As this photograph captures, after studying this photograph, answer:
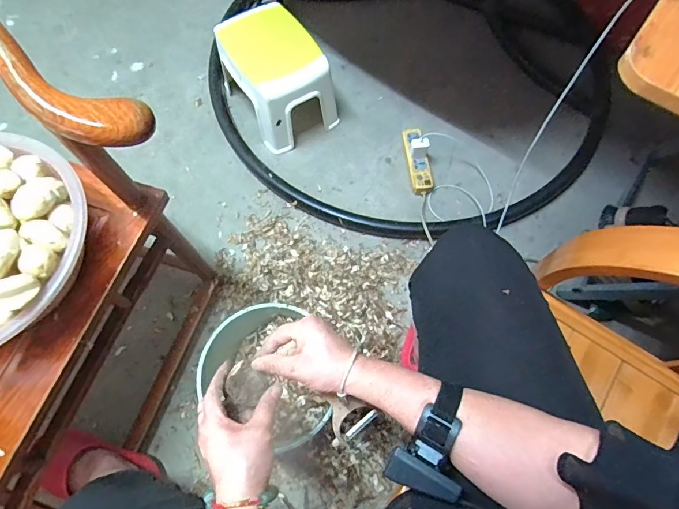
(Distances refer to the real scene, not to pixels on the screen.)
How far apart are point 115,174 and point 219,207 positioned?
51.1 cm

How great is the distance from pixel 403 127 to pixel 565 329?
0.754 meters

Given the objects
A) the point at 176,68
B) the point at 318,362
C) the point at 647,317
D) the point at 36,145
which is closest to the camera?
the point at 318,362

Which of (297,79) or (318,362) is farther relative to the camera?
(297,79)

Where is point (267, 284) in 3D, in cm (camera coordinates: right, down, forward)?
(-17.1, 7.1, 96.0)

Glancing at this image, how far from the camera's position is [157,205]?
608 mm

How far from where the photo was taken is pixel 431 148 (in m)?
1.098

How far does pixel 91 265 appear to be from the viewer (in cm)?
56.8

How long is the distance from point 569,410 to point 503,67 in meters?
1.229

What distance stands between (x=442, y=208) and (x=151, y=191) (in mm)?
711

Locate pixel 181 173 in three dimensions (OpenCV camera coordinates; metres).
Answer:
(-0.423, -0.215, 1.081)

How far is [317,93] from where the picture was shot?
1019 millimetres

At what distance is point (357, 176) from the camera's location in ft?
3.570

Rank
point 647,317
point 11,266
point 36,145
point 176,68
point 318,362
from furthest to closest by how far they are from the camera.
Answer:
point 176,68 → point 647,317 → point 36,145 → point 11,266 → point 318,362

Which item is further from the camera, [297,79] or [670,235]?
[297,79]

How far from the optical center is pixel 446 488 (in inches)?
14.41

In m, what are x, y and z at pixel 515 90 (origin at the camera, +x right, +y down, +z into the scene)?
(0.576, -0.535, 1.299)

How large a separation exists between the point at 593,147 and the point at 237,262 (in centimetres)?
102.4

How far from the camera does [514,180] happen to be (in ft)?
3.533

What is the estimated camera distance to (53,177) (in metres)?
0.530

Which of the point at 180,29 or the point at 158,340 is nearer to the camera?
the point at 158,340

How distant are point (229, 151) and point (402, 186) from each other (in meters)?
0.482

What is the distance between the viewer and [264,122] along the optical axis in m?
1.024
